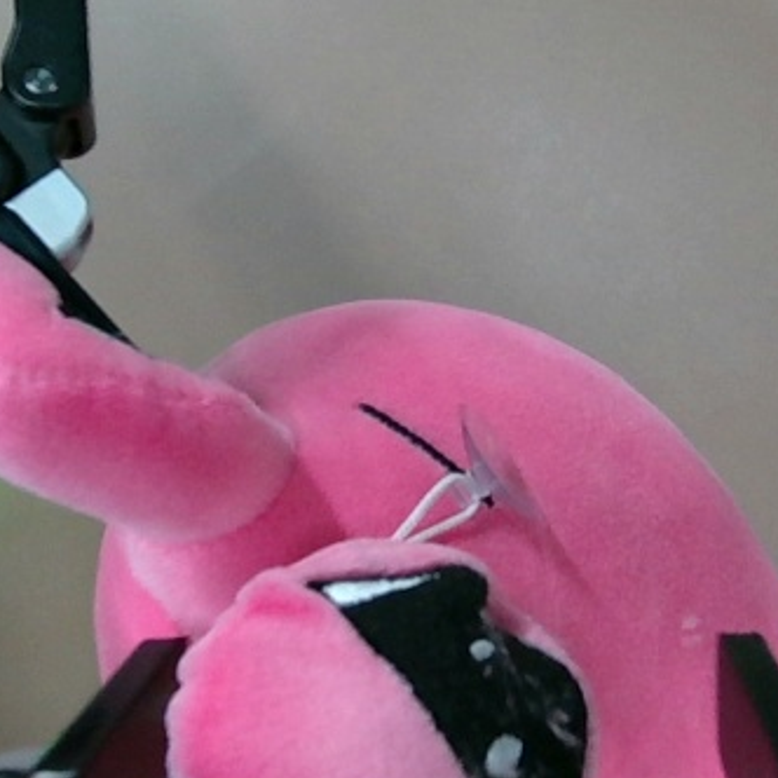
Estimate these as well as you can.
- What's the horizontal offset of the pink toy located at (469, 687) from the tool tip in this view? I need it in centimetres.
- right by 0.4cm
